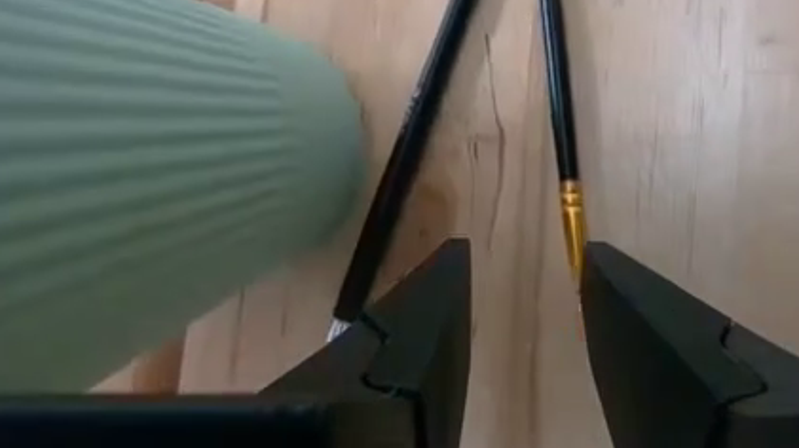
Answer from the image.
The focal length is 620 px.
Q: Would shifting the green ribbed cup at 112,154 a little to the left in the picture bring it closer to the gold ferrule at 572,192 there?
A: no
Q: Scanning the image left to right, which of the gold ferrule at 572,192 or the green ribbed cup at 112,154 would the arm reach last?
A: the gold ferrule
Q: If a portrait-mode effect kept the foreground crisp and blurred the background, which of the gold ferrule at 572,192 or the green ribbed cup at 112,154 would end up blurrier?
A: the gold ferrule
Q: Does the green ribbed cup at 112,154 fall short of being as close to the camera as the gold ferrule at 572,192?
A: no
